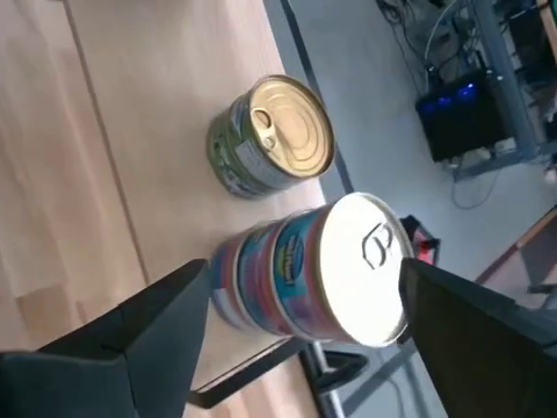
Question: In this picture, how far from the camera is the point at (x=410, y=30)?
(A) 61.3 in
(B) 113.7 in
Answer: B

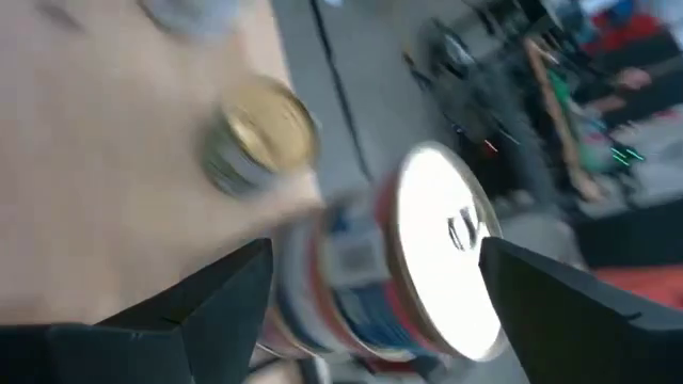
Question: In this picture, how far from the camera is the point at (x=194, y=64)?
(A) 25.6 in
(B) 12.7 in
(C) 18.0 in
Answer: B

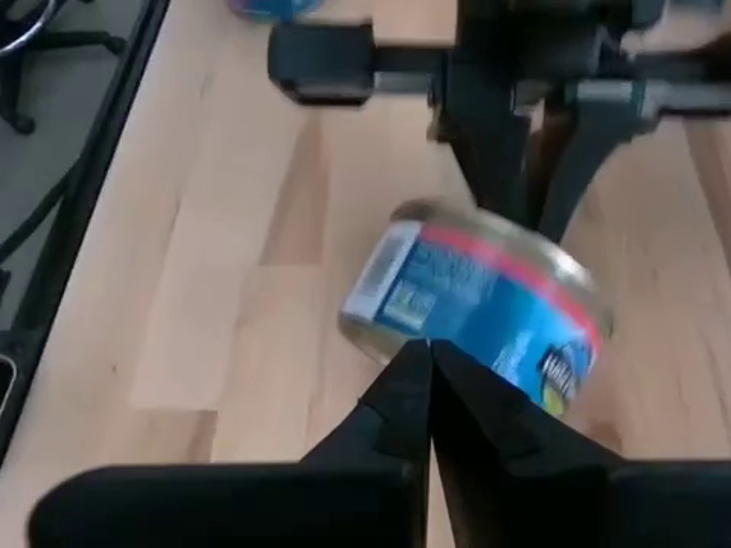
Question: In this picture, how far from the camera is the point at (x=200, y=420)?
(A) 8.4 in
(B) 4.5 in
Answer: A

